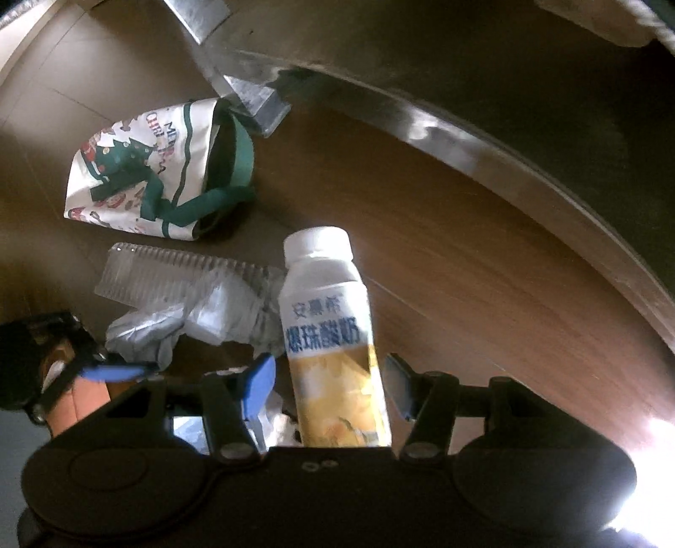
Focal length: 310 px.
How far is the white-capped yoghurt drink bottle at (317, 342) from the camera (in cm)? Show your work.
Real size ≈ 4.8 cm
Endpoints: (284, 348), (373, 333)
Apparent size = √((373 − 284)² + (348 − 333)²) = 90 px
Distance from the camera = focal length × real size ÷ apparent size = 310 × 4.8 ÷ 90 = 16.5 cm
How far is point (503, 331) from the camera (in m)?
0.190
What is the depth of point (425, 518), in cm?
3.9
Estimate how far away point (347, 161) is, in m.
0.220
